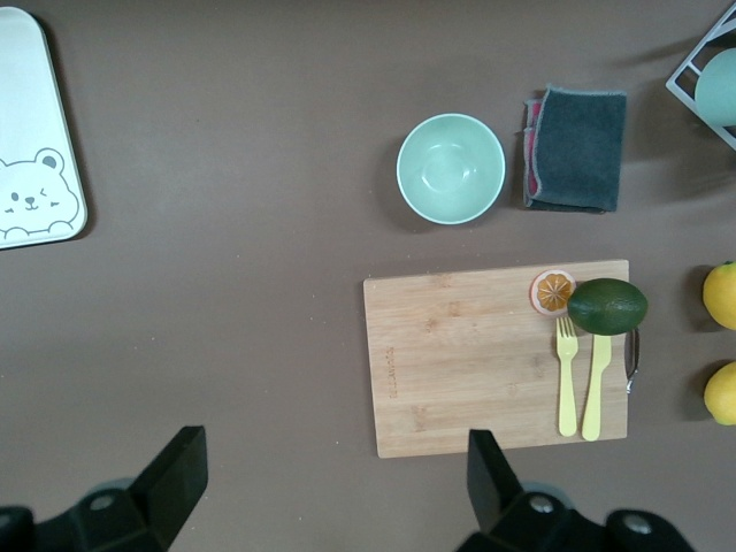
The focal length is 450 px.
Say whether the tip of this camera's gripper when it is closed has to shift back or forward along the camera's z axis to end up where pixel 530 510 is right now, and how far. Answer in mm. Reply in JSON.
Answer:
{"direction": "back", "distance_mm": 62}

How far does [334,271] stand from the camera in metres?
0.559

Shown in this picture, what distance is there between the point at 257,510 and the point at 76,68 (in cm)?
60.7

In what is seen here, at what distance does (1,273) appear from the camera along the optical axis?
0.562 meters

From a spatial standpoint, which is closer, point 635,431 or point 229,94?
point 229,94

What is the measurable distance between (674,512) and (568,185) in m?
0.475

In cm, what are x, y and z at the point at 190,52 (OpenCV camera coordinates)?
(-21.3, -26.7, 52.1)

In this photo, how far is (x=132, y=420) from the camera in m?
0.589

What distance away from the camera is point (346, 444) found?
594 mm

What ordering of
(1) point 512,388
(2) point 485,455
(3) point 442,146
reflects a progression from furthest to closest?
1. (1) point 512,388
2. (3) point 442,146
3. (2) point 485,455

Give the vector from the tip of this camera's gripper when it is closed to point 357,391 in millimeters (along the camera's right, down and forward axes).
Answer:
(-7, 89, 419)

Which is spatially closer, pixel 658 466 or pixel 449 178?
pixel 449 178

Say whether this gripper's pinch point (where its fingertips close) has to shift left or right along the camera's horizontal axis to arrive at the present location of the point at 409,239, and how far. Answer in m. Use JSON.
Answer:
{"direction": "right", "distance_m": 0.059}

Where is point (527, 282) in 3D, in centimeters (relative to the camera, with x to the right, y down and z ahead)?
(19.2, 0.5, 54.6)

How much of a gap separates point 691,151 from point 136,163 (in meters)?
0.677

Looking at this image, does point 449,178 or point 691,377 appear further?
point 691,377

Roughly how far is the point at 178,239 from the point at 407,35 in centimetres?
37.1

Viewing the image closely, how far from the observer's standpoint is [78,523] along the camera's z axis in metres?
0.099

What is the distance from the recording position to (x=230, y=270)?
55.9 cm

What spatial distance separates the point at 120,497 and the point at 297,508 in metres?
0.566

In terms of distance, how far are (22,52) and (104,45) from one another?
0.093 meters

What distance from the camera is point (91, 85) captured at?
0.527 meters

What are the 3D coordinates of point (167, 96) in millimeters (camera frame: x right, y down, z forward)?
(-244, -218, 528)

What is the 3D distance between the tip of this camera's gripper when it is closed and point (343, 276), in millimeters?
402

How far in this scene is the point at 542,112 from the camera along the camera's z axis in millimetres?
511

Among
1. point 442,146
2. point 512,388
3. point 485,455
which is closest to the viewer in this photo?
point 485,455

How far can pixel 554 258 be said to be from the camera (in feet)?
1.821
